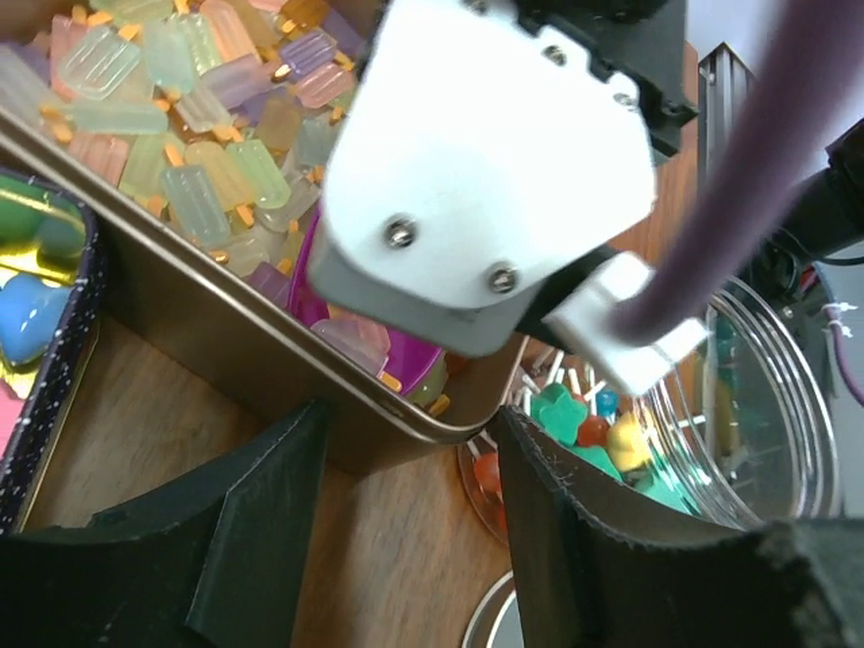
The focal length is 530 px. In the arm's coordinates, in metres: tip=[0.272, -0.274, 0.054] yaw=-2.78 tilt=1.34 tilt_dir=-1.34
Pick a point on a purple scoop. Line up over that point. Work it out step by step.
Purple scoop: pixel (412, 357)
Spot straight below the gripper: (411, 415)
Gap right in the image ≈ 0.007 m
Gap up in the image ≈ 0.024 m
Image right, in the arm's axes = (cos(yaw), sin(yaw)) = (cos(-2.78), sin(-2.78)) = (-0.935, -0.354)
Image up, in the arm's axes = (-sin(yaw), cos(yaw)) = (0.354, -0.935)
Move = gap right × image right + gap up × image up = 0.007 × (-0.935, -0.354) + 0.024 × (0.354, -0.935) = (0.002, -0.025) m
Target = tip + move = (0.272, -0.274) + (0.002, -0.025) = (0.274, -0.299) m
Distance to move = √(0.002² + (-0.025)²) = 0.025 m
Already lined up (within 0.02 m)? 0.025 ≥ 0.02, so no
